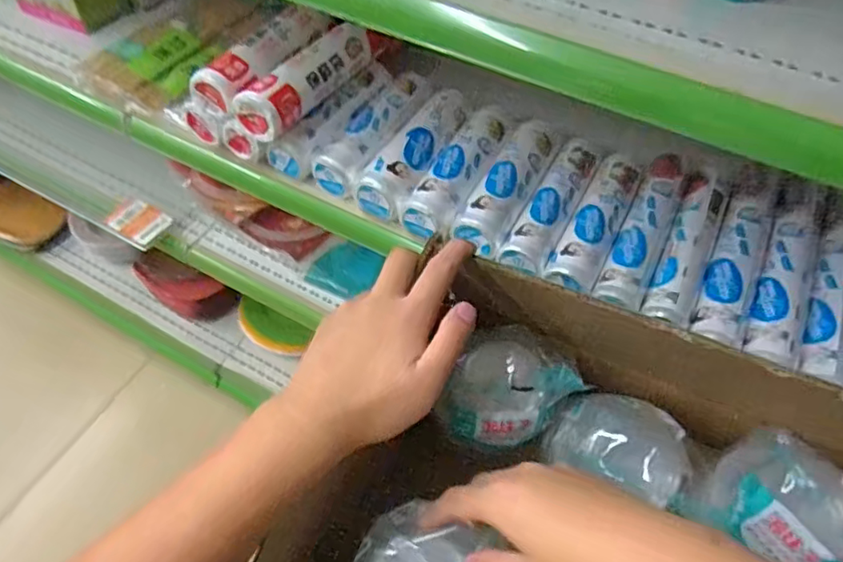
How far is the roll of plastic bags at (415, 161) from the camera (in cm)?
70.2
